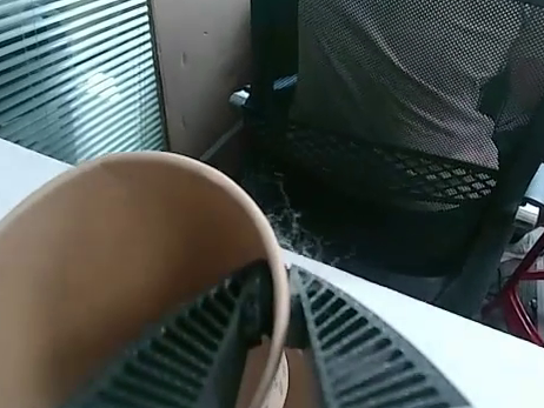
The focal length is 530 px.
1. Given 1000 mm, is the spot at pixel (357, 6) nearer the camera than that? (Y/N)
Y
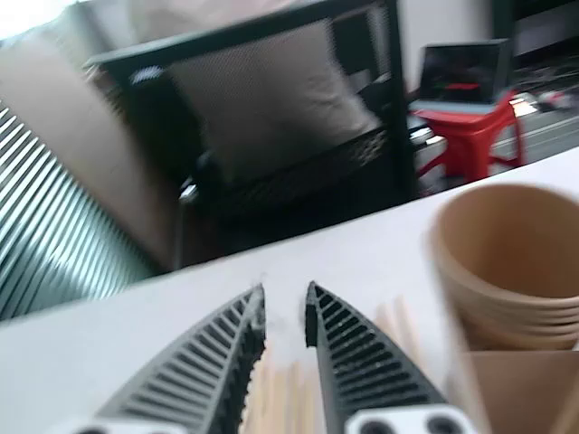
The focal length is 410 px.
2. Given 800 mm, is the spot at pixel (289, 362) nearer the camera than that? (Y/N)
Y
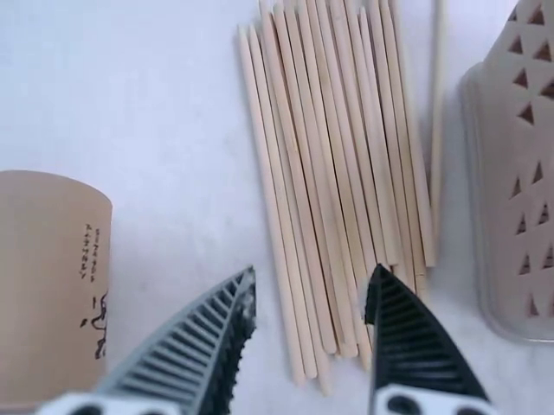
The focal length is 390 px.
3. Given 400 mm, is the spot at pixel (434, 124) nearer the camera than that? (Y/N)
Y
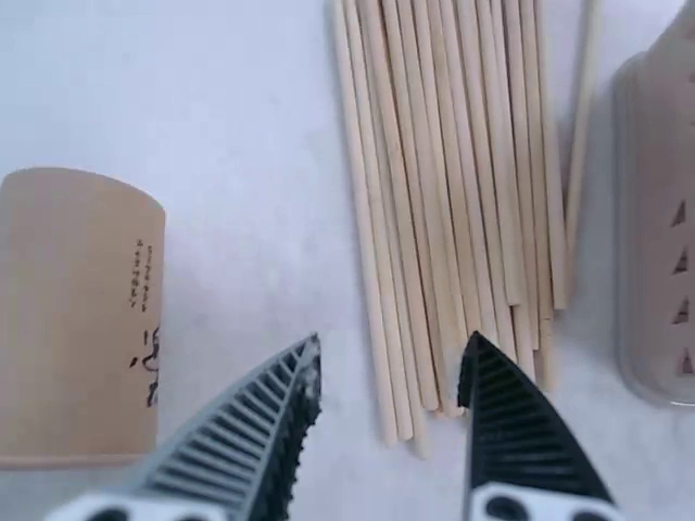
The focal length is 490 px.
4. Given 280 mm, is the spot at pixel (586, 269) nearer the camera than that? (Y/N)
Y
